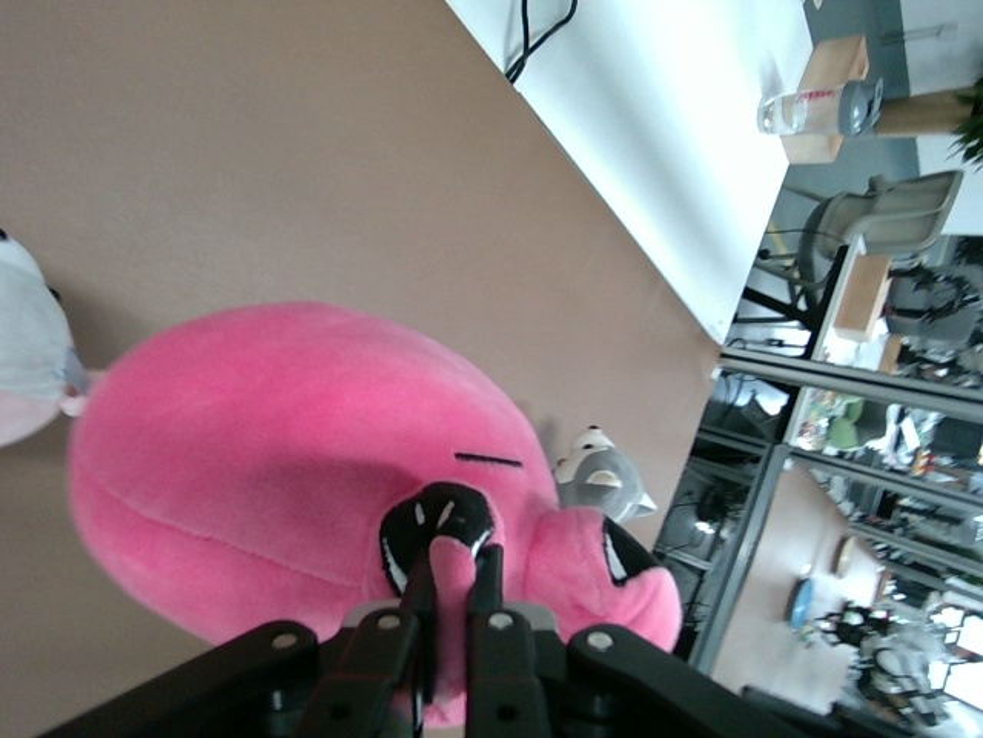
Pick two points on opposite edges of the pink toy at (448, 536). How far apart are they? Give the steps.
Real span ≈ 18.9 cm
Edge pixels: (90, 403), (679, 622)
Apparent span = √((679 − 90)² + (622 − 403)²) = 628 px
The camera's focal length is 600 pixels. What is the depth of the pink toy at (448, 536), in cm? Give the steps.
Distance from the camera = focal length × real span / apparent span = 600 × 18.9 / 628 = 18.1 cm
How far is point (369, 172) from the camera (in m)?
0.550
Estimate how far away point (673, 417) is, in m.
1.069
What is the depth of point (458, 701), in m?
0.125
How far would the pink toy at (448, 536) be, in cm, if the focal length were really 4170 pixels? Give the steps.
Distance from the camera = focal length × real span / apparent span = 4170 × 18.9 / 628 = 125.5 cm
